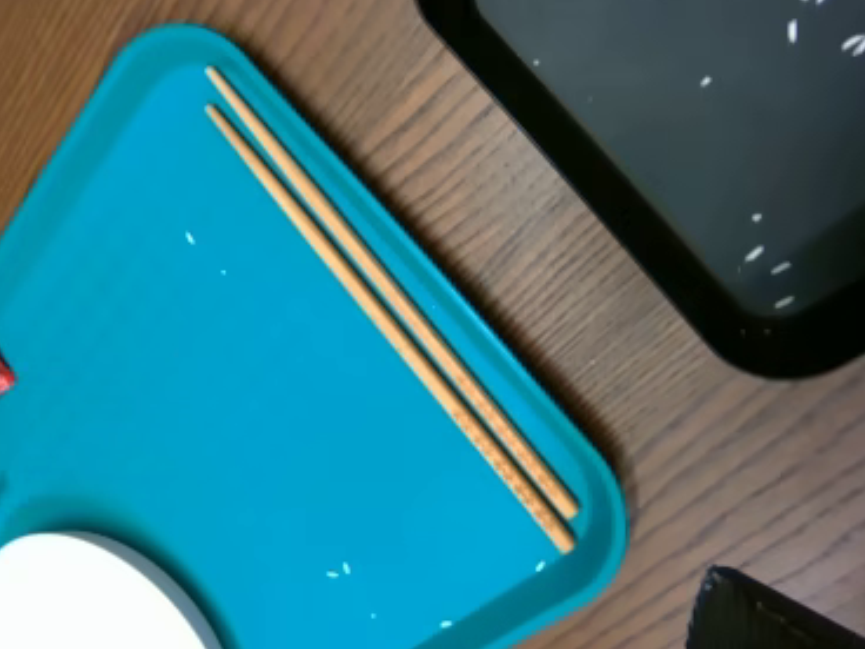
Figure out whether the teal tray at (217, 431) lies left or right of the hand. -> left
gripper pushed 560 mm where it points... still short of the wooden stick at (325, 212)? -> Nope
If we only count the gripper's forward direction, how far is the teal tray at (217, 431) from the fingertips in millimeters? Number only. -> 253
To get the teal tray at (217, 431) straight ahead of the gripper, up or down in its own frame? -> down
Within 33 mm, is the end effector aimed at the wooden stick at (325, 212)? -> Yep
